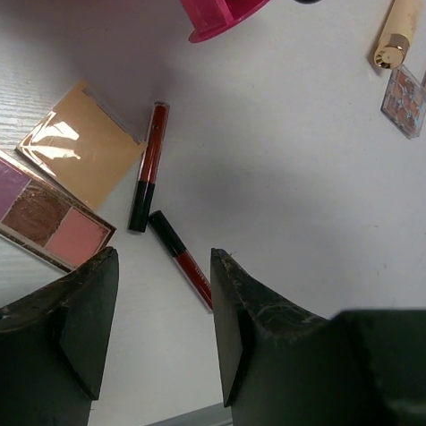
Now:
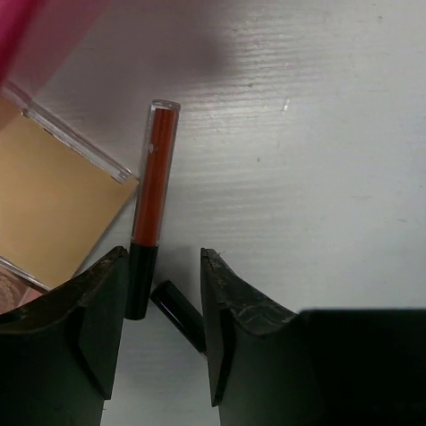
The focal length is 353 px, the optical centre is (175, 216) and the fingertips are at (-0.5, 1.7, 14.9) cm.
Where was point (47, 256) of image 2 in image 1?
[89, 184]
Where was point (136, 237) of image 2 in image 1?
[142, 177]
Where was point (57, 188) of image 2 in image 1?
[101, 141]
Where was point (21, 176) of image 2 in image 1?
[78, 130]
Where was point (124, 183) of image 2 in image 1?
[139, 144]
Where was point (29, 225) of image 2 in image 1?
[80, 162]
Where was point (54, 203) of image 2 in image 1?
[98, 152]
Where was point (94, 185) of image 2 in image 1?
[121, 143]
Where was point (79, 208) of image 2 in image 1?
[112, 155]
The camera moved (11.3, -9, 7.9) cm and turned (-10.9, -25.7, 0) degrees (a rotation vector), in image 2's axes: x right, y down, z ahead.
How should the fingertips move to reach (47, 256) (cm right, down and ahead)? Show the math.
Same point in image 1: (89, 184)
Lens distortion: small
Corrected for the turn = (89, 184) rotated by (10.9, 25.7, 0) degrees = (250, 114)
Disparity in x = 250 - 47 = 203 px
Pixels from centre = 250 - 175 = 75 px
Depth = (focal length × move right - pixels from centre × move ahead) / disparity = (353 × 11.3 - 75 × 7.9) / 203 = (3988.9 - 592.5) / 203 = 3396.4 / 203 = 16.7 cm
Right of the camera = (x - centre x) × depth / focal length = (47 - 175) × 16.7 / 353 = -6.1 cm
Down from the camera = (y - centre y) × depth / focal length = (256 - 216) × 16.7 / 353 = 1.9 cm
From the fingertips = (right, down, depth) - fingertips = (-6.1, 1.9, 16.7) - (-0.5, 1.7, 14.9) = (-5.6, 0.2, 1.8) cm
If I closed now, would that point be between the fingertips? no
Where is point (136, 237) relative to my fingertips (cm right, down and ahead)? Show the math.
Same point in image 1: (142, 177)
Lens distortion: small
Corrected for the turn = (142, 177) rotated by (10.9, 25.7, 0) degrees = (309, 101)
Disparity in x = 309 - 136 = 173 px
Pixels from centre = 309 - 175 = 134 px
Depth = (focal length × move right - pixels from centre × move ahead) / disparity = (353 × 11.3 - 134 × 7.9) / 173 = (3988.9 - 1058.6) / 173 = 2930.3 / 173 = 16.9 cm
Right of the camera = (x - centre x) × depth / focal length = (136 - 175) × 16.9 / 353 = -1.9 cm
Down from the camera = (y - centre y) × depth / focal length = (237 - 216) × 16.9 / 353 = 1.0 cm
From the fingertips = (right, down, depth) - fingertips = (-1.9, 1.0, 16.9) - (-0.5, 1.7, 14.9) = (-1.4, -0.7, 2.0) cm
If I closed now, would that point be between the fingertips? no
